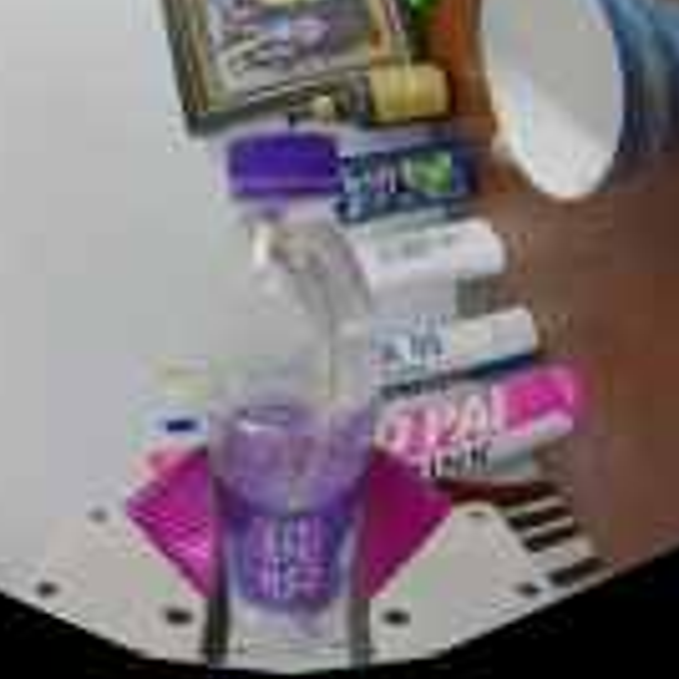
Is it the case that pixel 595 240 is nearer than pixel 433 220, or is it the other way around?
pixel 595 240

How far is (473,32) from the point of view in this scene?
0.415m

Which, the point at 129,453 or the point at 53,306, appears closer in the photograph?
the point at 53,306

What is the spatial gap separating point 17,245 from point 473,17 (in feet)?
3.037

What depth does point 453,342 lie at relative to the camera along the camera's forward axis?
0.507 m

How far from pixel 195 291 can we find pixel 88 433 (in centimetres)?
45.2

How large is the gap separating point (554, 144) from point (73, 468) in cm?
115.3

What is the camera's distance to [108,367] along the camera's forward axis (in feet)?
2.760

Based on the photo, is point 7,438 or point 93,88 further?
point 7,438

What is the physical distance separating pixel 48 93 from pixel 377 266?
733 mm

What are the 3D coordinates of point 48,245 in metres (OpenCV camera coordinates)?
(-0.587, -0.172, 0.741)

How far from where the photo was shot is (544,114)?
0.159 meters

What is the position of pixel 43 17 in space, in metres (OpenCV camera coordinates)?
(-0.604, -0.644, 0.568)

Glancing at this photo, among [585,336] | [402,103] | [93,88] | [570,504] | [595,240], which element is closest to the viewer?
[595,240]

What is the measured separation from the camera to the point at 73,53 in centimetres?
61.1

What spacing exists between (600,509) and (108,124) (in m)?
0.972

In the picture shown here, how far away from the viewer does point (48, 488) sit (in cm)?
95.5

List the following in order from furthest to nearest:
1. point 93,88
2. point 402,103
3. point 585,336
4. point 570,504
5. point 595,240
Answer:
point 93,88 > point 402,103 > point 570,504 > point 585,336 > point 595,240

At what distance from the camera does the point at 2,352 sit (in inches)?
31.99

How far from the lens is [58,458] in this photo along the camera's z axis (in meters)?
0.920

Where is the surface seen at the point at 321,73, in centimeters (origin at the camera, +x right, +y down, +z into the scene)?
(-2.0, -41.7, 61.1)

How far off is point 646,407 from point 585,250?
15.7cm

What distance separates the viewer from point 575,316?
1.344ft
